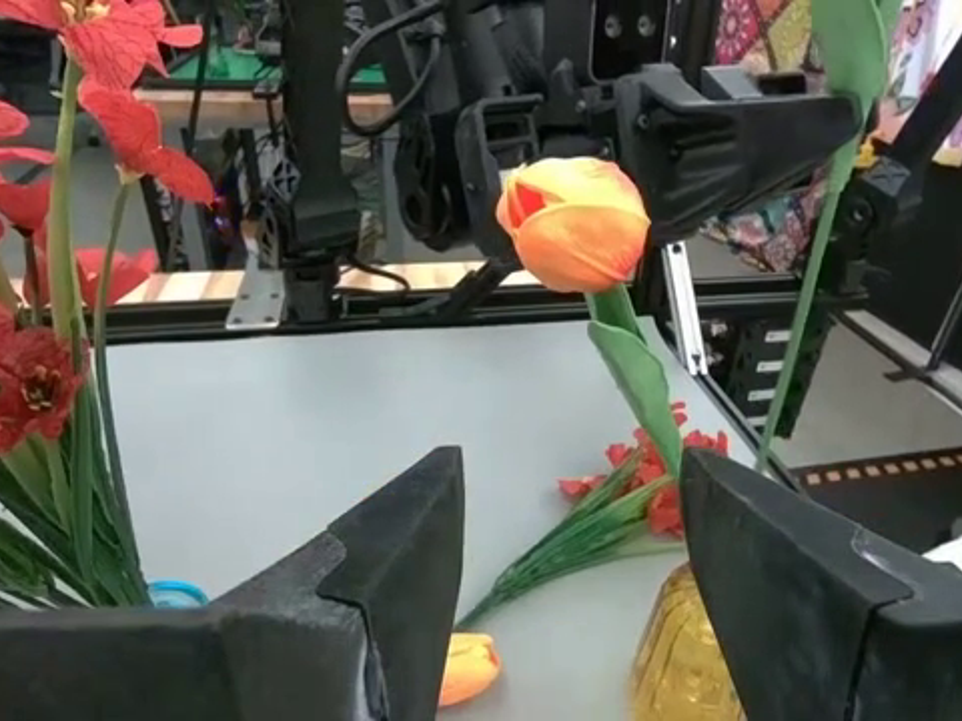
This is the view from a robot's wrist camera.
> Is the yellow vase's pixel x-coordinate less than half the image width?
no
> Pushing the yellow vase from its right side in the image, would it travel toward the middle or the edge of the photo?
the middle
